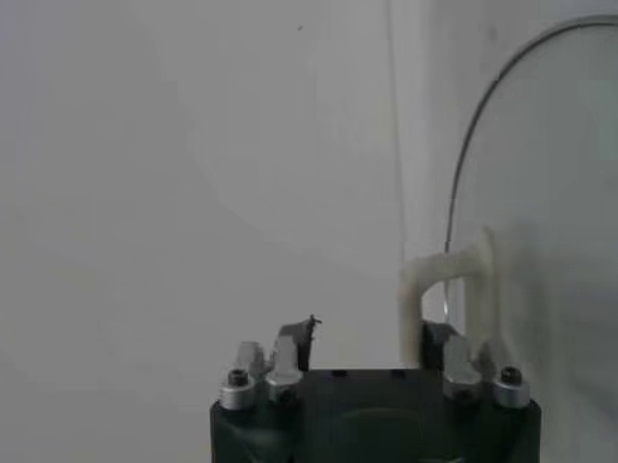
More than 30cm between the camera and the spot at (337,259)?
yes
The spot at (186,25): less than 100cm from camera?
yes
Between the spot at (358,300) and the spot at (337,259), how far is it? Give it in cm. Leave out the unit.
5.8
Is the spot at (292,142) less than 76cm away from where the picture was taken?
yes
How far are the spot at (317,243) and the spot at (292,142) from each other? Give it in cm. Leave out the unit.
13.6
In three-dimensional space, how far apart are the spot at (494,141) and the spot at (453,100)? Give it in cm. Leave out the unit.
8.6
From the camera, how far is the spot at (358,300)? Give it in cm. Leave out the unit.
53.0
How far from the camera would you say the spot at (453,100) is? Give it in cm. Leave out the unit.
32.3
